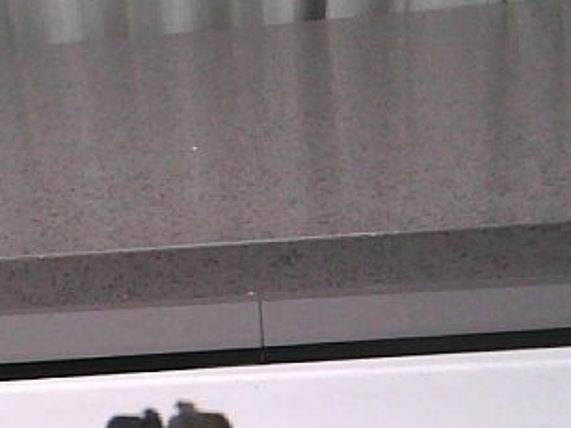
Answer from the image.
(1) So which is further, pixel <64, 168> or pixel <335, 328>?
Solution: pixel <64, 168>
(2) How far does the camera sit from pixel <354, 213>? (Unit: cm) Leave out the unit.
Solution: 62.5
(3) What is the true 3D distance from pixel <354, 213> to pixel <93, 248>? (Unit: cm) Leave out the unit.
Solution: 17.6
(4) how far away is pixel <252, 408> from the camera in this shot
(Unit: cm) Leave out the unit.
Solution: 58.7
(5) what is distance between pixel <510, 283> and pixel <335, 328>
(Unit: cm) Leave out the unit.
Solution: 11.7
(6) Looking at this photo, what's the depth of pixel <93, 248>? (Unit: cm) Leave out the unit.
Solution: 59.3
